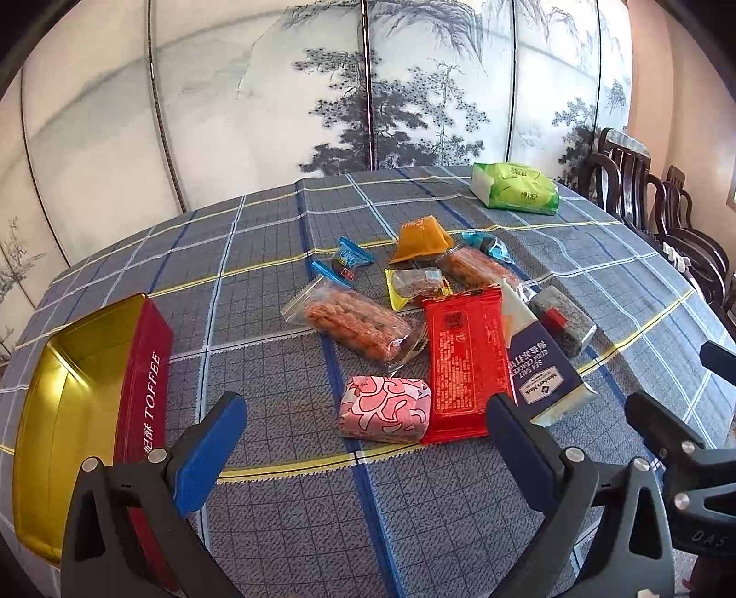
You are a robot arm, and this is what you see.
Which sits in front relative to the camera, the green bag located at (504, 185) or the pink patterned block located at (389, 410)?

The pink patterned block is the nearer one.

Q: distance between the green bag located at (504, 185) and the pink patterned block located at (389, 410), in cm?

My estimate is 37.6cm.

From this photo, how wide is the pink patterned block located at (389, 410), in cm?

Maybe 4.9cm.

